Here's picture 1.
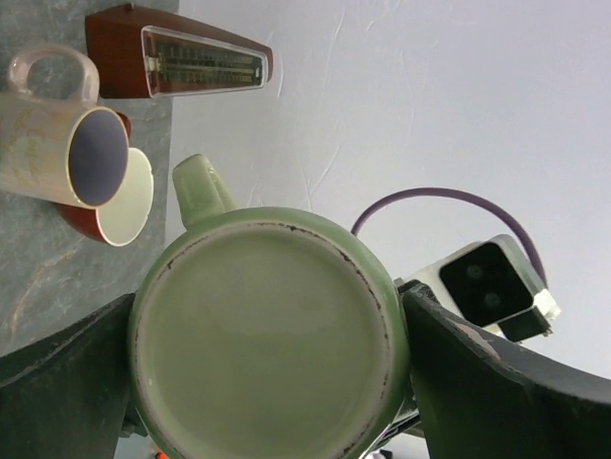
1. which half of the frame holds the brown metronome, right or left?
left
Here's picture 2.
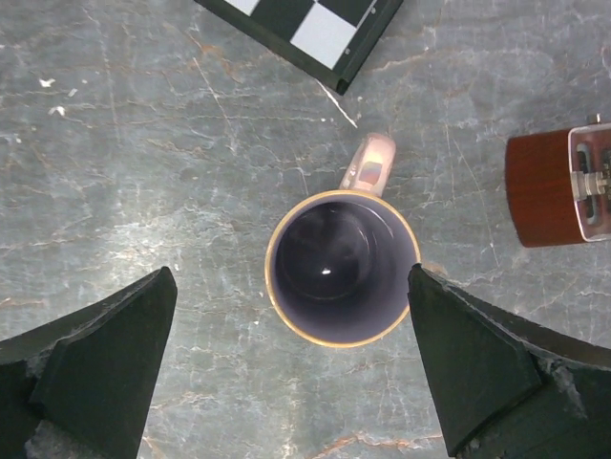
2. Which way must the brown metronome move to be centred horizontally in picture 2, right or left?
left
